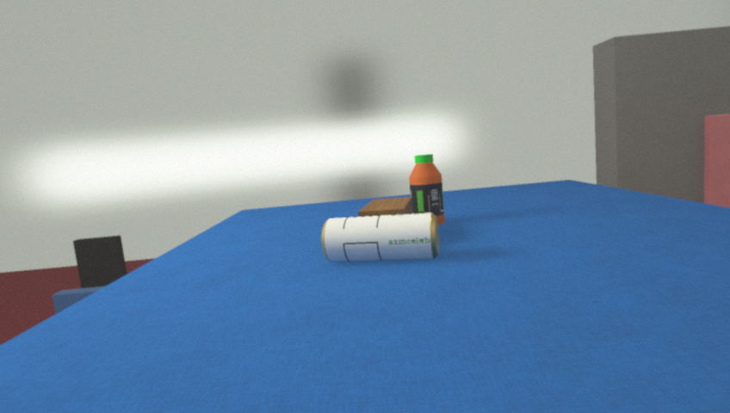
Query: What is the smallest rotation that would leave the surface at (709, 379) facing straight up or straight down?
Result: 0 degrees.
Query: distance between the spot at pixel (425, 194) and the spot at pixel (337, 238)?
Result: 24.1 cm.
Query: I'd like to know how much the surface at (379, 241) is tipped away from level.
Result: 86 degrees.
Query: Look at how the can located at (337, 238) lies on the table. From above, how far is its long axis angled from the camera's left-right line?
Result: 13 degrees.
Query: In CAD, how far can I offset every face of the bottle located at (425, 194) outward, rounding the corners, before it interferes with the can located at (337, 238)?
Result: 17.3 cm.
